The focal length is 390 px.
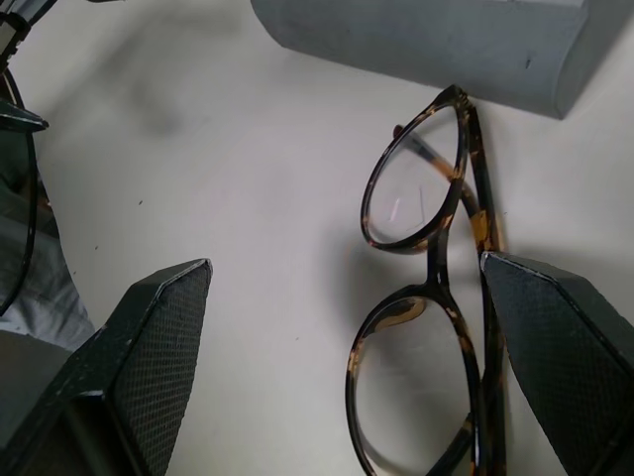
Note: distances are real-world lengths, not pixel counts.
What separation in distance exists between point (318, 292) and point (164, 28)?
0.29m

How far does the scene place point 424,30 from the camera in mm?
137

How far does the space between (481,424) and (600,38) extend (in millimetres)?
120

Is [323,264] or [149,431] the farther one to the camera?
[323,264]

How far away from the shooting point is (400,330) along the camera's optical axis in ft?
0.42

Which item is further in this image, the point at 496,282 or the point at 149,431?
the point at 496,282

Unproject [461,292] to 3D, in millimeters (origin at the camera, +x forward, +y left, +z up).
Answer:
(124, -47, -17)

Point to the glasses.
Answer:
[414,187]

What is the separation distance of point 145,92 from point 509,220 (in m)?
0.27

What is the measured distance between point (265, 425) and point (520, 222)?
11.1 centimetres

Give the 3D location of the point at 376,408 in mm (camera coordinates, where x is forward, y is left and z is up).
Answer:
(123, -20, -53)

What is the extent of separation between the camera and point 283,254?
16.5 cm

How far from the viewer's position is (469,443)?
0.10 meters

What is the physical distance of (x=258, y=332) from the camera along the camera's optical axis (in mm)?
156

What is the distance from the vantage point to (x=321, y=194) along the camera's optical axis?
0.17 meters

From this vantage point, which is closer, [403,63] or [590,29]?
[590,29]

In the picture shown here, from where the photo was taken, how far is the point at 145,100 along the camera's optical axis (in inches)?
11.13

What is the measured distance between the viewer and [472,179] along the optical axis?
131 millimetres
